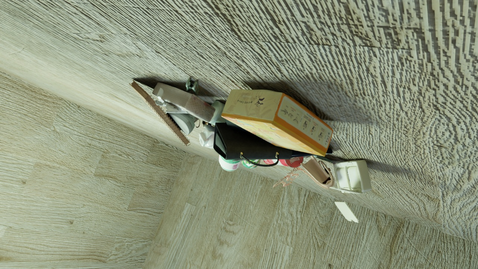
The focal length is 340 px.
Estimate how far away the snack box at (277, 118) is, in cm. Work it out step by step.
Opposite edges: (229, 94), (328, 147)
True size ≈ 23.7 cm
Apparent size = √((328 − 229)² + (147 − 94)²) = 112 px
Distance = focal length × true size ÷ apparent size = 340 × 23.7 ÷ 112 = 71.9 cm
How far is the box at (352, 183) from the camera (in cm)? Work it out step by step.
Opposite edges: (350, 161), (350, 221)
True size ≈ 18.4 cm
Apparent size = 221 − 161 = 60 px
Distance = focal length × true size ÷ apparent size = 340 × 18.4 ÷ 60 = 104.3 cm
